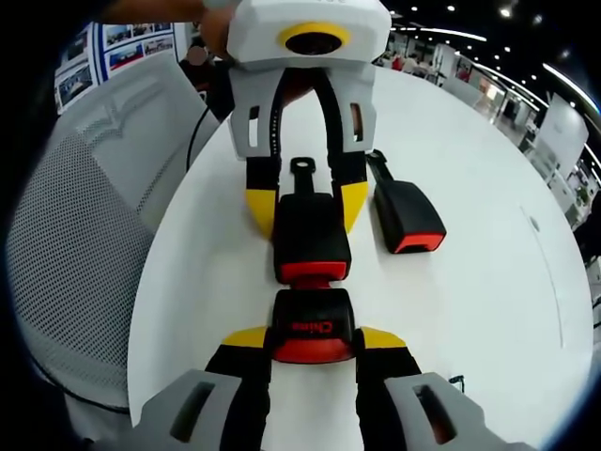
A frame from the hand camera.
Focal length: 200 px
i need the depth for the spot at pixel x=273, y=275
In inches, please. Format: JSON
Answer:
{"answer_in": 5.9}
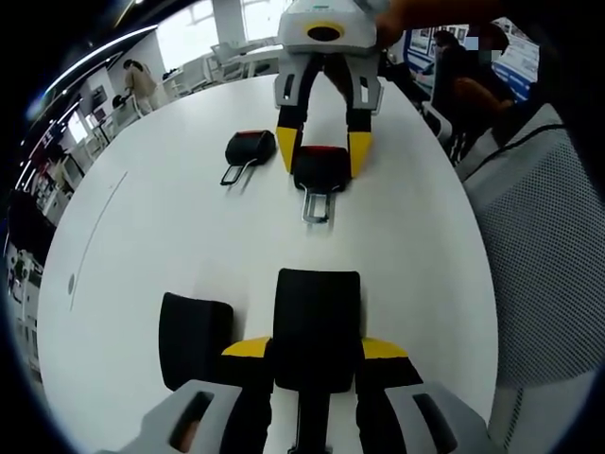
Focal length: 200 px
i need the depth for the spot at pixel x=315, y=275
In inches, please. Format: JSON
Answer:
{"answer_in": 4.5}
